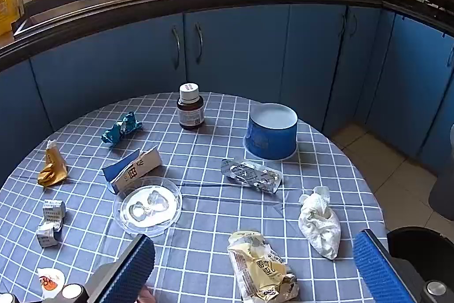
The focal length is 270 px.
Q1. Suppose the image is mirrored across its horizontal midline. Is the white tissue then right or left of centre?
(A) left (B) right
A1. (B) right

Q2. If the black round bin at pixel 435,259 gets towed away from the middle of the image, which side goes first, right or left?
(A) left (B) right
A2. (B) right

